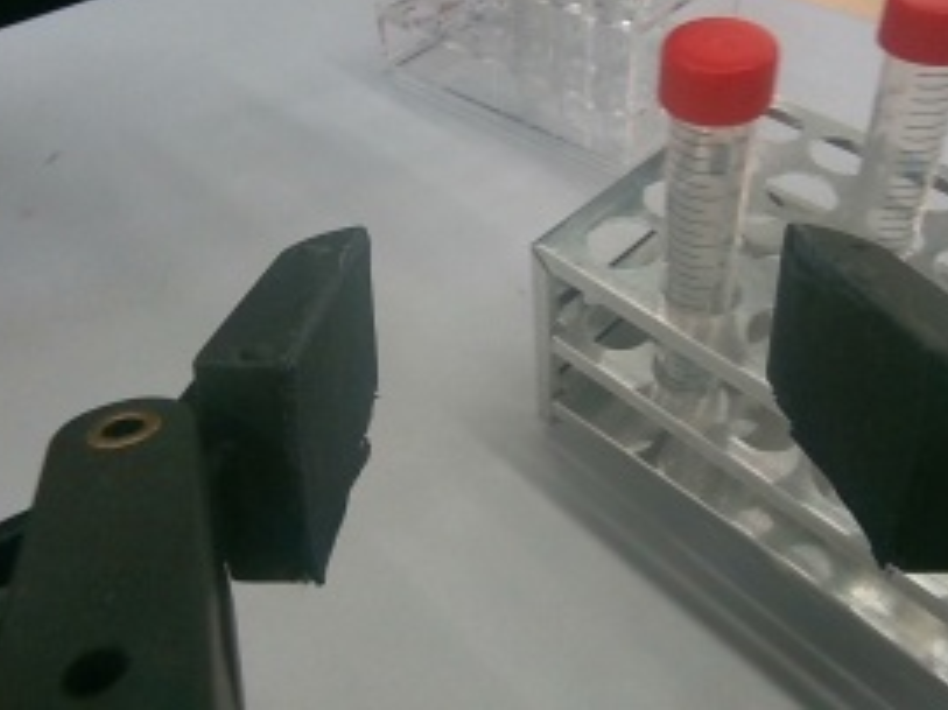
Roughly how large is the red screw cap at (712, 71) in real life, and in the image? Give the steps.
Physical span: about 1.9 cm
Edge pixels: (662, 71), (774, 71)
Span in the image = 774 - 662 = 112 px
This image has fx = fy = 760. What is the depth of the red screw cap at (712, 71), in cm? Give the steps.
Distance = focal length * physical span / span in the image = 760 * 1.9 / 112 = 12.9 cm
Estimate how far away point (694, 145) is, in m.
0.143
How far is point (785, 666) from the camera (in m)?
0.189
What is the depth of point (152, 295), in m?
0.286
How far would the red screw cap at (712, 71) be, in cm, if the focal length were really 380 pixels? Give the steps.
Distance = focal length * physical span / span in the image = 380 * 1.9 / 112 = 6.4 cm
